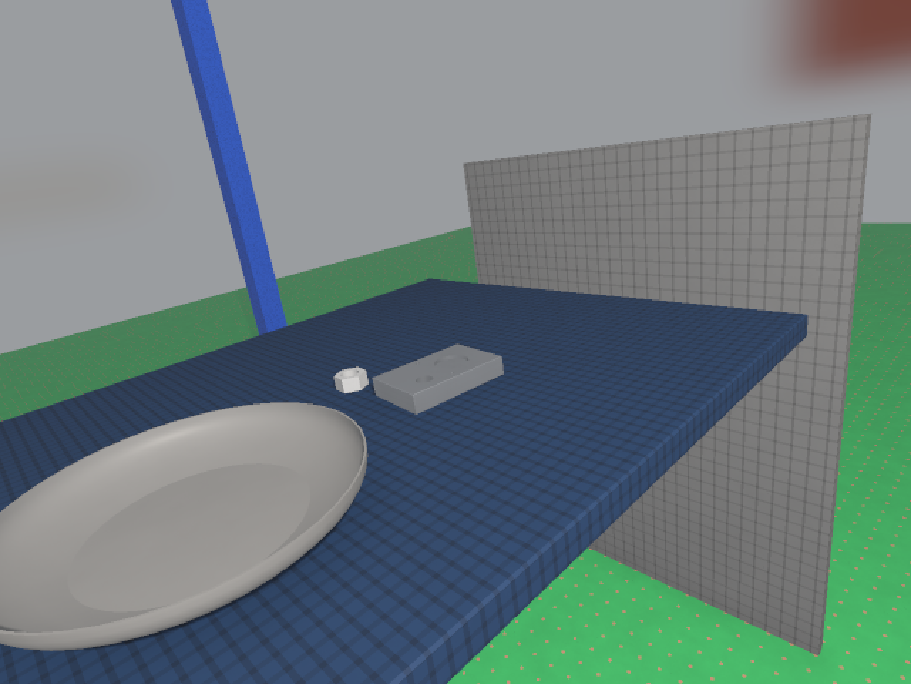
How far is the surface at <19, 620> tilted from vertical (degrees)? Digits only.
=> 65
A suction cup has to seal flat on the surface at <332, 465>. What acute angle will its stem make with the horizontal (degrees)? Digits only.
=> 69
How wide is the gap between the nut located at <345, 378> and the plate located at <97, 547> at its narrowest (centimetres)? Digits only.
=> 10
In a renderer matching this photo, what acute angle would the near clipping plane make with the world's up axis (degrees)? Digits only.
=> 19
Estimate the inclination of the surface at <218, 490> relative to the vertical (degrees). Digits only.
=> 90
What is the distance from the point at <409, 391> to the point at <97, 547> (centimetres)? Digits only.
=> 28
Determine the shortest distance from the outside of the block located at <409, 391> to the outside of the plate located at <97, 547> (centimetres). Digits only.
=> 8
